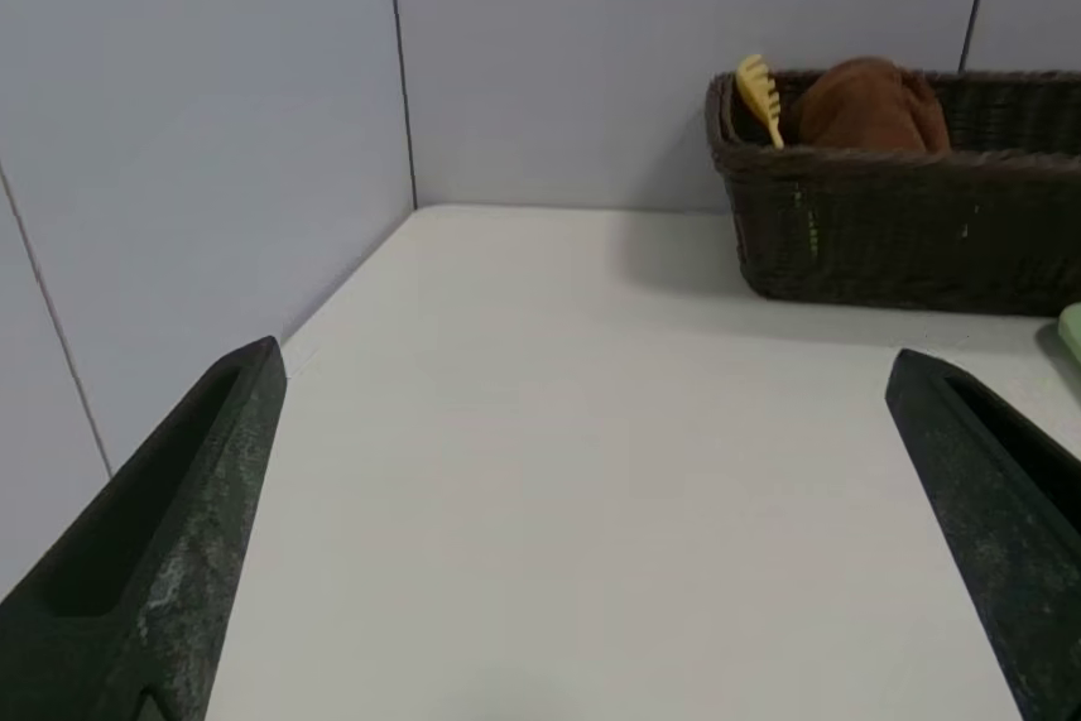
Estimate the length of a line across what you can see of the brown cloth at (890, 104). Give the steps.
True span ≈ 8.6 cm
Endpoints: (798, 99), (940, 107)
Apparent span = √((940 - 798)² + (107 - 99)²) = 142 px
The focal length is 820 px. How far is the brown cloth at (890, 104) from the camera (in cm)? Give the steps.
Depth = focal length × true span / apparent span = 820 × 8.6 / 142 = 49.7 cm
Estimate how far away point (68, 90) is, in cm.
30.1
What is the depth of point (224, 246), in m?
0.41
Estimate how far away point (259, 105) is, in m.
0.43
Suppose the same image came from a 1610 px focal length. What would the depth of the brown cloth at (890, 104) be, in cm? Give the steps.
Depth = focal length × true span / apparent span = 1610 × 8.6 / 142 = 97.5 cm
